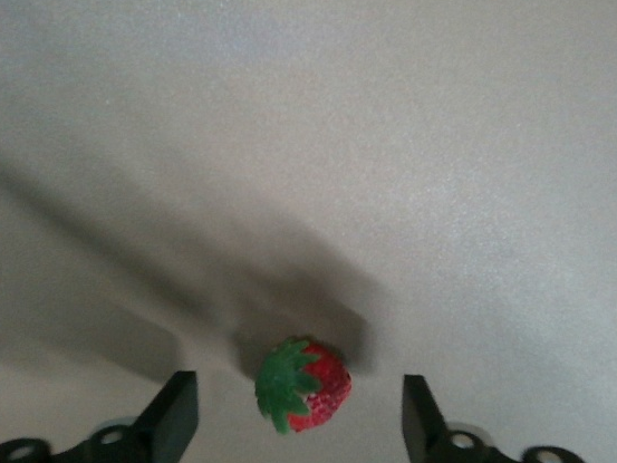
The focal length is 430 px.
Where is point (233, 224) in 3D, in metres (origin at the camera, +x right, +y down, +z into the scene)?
(-0.025, -0.002, 0.149)

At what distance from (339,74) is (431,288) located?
8.3cm

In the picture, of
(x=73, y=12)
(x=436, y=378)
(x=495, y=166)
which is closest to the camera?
(x=73, y=12)

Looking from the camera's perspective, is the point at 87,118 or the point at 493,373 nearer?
the point at 87,118

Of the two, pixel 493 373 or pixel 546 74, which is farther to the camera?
pixel 493 373

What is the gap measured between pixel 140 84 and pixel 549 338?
0.18 metres

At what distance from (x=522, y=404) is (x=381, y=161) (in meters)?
0.12

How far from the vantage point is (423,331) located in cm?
16.5

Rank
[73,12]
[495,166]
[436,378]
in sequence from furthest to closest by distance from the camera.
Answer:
[436,378] > [495,166] > [73,12]

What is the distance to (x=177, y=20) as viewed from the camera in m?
0.13

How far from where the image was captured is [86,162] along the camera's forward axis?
14.0cm

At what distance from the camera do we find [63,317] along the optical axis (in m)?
0.15

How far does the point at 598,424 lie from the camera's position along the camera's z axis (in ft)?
0.60

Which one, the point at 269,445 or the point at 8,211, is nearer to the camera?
the point at 8,211

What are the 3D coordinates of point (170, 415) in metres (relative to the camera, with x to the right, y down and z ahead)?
(-0.041, 0.055, 0.129)

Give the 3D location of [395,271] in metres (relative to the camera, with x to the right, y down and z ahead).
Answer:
(0.032, 0.015, 0.157)

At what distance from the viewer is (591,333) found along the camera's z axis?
17.1 centimetres

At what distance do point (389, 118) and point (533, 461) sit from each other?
105 mm

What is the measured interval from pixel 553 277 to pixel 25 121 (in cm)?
19.1

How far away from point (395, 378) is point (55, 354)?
0.415ft

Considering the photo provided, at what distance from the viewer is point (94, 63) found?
133mm

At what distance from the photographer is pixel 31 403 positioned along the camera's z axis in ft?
0.53

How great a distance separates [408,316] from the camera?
16.2 cm
